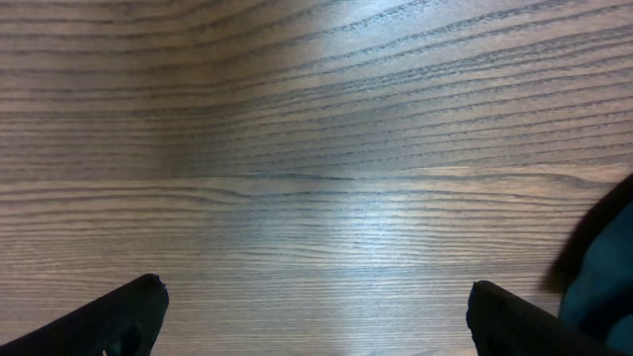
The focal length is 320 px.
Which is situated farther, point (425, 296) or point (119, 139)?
point (425, 296)

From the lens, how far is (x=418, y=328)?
0.811ft

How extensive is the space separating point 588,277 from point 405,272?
0.373ft

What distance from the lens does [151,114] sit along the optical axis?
6.53 inches

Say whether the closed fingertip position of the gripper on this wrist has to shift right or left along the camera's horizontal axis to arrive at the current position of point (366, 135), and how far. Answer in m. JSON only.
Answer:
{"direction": "right", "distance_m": 0.027}

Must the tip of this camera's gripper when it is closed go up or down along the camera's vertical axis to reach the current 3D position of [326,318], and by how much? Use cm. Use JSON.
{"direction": "down", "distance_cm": 7.1}

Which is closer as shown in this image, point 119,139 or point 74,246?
point 119,139

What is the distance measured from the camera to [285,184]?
7.33 inches

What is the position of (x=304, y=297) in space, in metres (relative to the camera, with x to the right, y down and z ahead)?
(-0.010, 0.084, 0.229)

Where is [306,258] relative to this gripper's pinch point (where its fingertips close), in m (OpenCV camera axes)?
(-0.007, 0.019, 0.117)

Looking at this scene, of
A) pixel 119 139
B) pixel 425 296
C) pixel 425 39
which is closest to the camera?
pixel 425 39

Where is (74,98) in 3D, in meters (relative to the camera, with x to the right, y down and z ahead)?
(-0.124, -0.041, 0.161)

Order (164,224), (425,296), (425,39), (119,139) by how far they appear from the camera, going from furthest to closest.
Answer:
(425,296)
(164,224)
(119,139)
(425,39)

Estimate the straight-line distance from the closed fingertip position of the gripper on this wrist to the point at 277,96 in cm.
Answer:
10.3

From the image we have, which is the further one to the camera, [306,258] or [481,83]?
[306,258]

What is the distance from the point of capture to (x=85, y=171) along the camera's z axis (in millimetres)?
180

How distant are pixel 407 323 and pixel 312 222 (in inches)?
4.73

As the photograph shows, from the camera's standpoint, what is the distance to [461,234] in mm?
205

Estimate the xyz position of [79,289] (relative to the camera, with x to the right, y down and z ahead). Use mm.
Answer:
(-167, 77, 223)

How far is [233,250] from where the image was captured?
208mm

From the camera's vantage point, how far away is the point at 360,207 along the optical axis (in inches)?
7.64

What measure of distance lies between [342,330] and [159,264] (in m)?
0.142

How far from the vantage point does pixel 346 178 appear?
0.607ft

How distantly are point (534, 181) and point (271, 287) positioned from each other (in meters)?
0.180

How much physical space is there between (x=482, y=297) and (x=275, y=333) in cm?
19.7

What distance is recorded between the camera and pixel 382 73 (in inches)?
6.24

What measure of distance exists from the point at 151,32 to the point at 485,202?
202 millimetres
